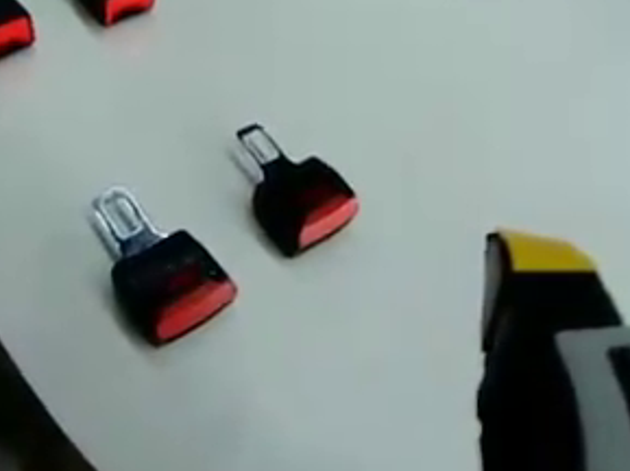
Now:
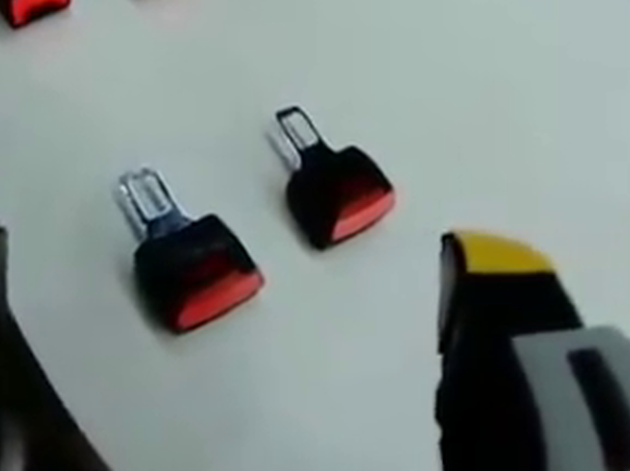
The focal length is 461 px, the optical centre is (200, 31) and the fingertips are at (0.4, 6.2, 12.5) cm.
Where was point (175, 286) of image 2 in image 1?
[151, 300]
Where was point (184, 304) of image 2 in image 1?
[161, 316]
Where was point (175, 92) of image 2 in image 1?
[139, 118]
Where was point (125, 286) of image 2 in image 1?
[104, 303]
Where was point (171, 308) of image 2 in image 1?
[149, 321]
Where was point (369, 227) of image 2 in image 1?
[335, 233]
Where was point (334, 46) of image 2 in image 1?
[291, 65]
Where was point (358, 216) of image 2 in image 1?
[323, 223]
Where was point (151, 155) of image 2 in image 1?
[121, 180]
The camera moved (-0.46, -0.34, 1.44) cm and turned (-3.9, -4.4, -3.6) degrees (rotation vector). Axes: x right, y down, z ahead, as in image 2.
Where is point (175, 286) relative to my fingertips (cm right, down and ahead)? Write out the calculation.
Same point in image 1: (151, 300)
Lens distortion: too large to triangulate
Depth: about 18.4 cm
Right of the camera: about -1.1 cm
Down from the camera: about 11.5 cm
Offset = (right, down, depth) - fingertips = (-1.1, 11.5, 18.4) - (0.4, 6.2, 12.5) = (-1.5, 5.3, 5.9) cm
Between the fingers? no
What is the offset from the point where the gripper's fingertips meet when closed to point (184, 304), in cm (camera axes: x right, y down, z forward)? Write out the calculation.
Same point in image 1: (161, 316)
Lens distortion: too large to triangulate
Depth: about 18.0 cm
Right of the camera: about -0.7 cm
Down from the camera: about 12.2 cm
Offset = (right, down, depth) - fingertips = (-0.7, 12.2, 18.0) - (0.4, 6.2, 12.5) = (-1.1, 6.0, 5.5) cm
Between the fingers? no
